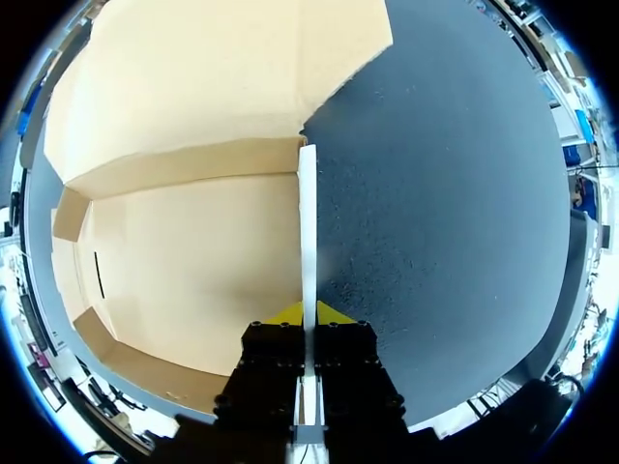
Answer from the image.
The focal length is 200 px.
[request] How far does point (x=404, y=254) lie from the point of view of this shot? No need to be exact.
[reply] about 4 inches
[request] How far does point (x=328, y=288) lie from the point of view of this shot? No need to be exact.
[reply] about 4 inches
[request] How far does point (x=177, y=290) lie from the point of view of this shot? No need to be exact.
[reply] about 4 inches
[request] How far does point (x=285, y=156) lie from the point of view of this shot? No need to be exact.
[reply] about 4 inches
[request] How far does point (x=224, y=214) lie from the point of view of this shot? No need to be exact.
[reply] about 4 inches
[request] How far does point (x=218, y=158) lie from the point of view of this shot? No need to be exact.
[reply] about 4 inches
